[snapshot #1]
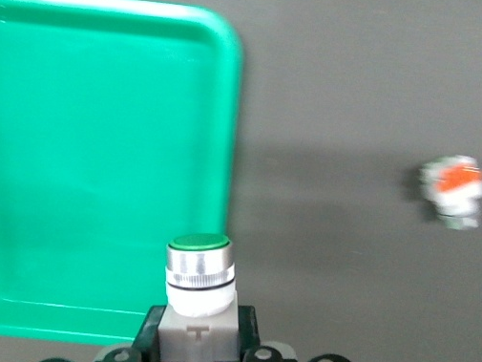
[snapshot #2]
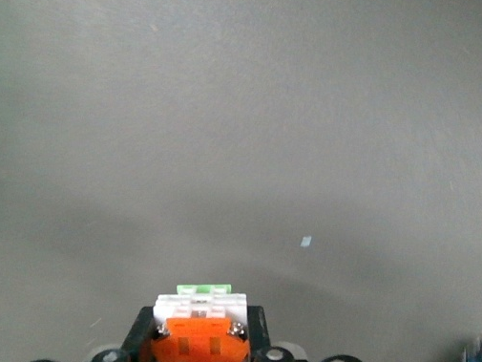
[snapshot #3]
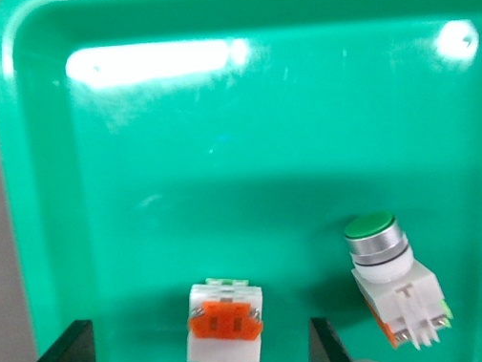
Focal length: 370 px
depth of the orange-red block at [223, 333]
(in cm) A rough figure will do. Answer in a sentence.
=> The range from the camera to the orange-red block at [223, 333] is 18cm.
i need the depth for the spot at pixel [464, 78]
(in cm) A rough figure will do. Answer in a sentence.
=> Judging by eye, the spot at pixel [464, 78] is 19cm from the camera.
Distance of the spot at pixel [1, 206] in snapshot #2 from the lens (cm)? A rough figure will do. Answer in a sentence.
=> Judging by eye, the spot at pixel [1, 206] in snapshot #2 is 27cm from the camera.
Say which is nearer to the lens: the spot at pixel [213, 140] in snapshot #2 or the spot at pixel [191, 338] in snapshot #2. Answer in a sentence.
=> Of the spot at pixel [213, 140] in snapshot #2 and the spot at pixel [191, 338] in snapshot #2, the one in front from the camera's view is the spot at pixel [191, 338] in snapshot #2.
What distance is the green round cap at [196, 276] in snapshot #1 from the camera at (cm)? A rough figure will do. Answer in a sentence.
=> The image puts the green round cap at [196, 276] in snapshot #1 at a depth of 14cm.
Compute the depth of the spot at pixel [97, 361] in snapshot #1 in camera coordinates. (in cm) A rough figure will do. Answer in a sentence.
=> Measured from the camera, the spot at pixel [97, 361] in snapshot #1 is 12cm away.
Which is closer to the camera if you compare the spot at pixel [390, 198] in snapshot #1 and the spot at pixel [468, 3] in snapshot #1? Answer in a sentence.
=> Between the spot at pixel [390, 198] in snapshot #1 and the spot at pixel [468, 3] in snapshot #1, the one more in the foreground is the spot at pixel [468, 3] in snapshot #1.
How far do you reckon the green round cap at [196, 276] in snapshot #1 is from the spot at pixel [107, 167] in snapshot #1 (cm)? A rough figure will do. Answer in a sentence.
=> The spot at pixel [107, 167] in snapshot #1 lies at a distance from the green round cap at [196, 276] in snapshot #1 of about 24cm.
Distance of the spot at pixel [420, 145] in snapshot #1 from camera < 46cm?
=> Yes.
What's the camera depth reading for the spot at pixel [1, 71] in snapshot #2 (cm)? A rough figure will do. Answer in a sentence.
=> The depth of the spot at pixel [1, 71] in snapshot #2 is 25cm.
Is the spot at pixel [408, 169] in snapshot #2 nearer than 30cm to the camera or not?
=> Yes.
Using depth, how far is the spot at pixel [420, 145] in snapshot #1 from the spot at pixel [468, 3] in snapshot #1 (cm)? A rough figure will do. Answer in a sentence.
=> The real-world distance between the spot at pixel [420, 145] in snapshot #1 and the spot at pixel [468, 3] in snapshot #1 is approximately 12cm.
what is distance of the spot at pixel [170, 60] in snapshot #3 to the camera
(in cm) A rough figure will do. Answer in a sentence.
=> Relative to the camera, the spot at pixel [170, 60] in snapshot #3 sits at a depth of 19cm.
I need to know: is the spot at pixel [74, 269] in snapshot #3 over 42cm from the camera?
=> No.
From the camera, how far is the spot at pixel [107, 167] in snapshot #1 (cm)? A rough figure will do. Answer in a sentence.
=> The spot at pixel [107, 167] in snapshot #1 has a depth from the camera of 35cm.
